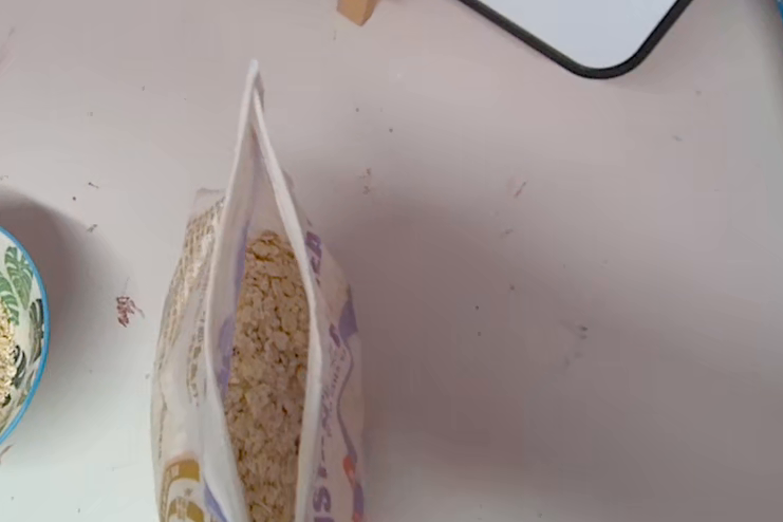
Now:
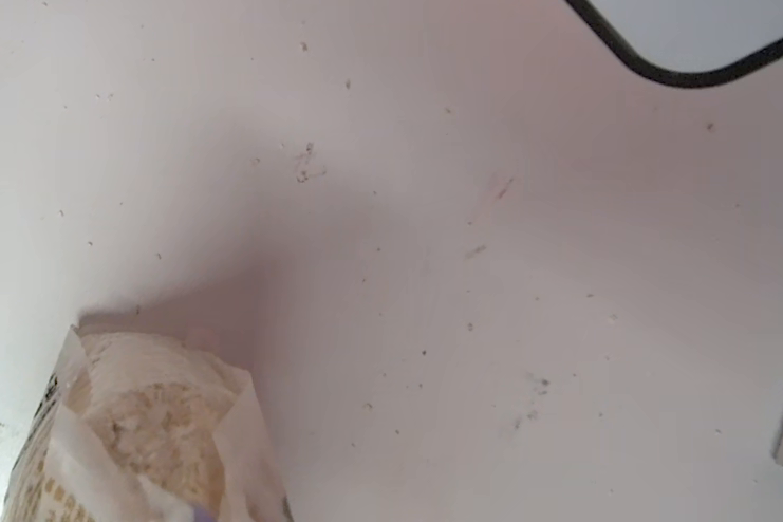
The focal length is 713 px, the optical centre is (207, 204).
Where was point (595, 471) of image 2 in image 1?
[646, 400]
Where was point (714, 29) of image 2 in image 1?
[617, 30]
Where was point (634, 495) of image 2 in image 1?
[688, 420]
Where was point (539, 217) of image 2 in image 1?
[552, 207]
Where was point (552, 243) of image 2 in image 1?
[566, 225]
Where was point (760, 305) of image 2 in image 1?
[760, 263]
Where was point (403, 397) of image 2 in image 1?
[466, 342]
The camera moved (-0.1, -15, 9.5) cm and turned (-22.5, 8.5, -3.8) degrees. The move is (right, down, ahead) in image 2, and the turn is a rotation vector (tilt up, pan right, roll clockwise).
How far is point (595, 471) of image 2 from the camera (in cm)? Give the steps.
Match in image 1: (646, 400)
Lens distortion: small, but non-square pixels can throw off triangulation
Depth: about 29.9 cm
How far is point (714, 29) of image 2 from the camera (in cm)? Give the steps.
Match in image 1: (617, 30)
Lens distortion: small, but non-square pixels can throw off triangulation
Depth: about 22.9 cm
